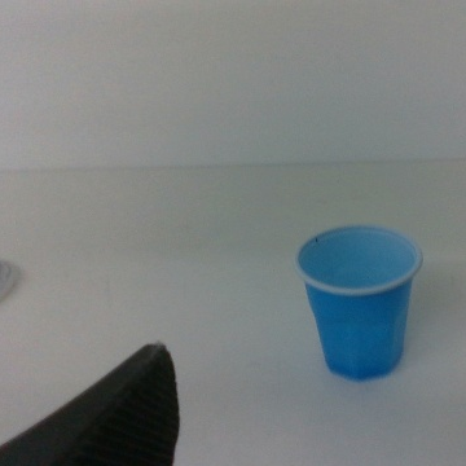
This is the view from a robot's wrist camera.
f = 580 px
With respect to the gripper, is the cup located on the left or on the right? Right
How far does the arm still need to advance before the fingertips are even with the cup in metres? Roughly 0.228 metres
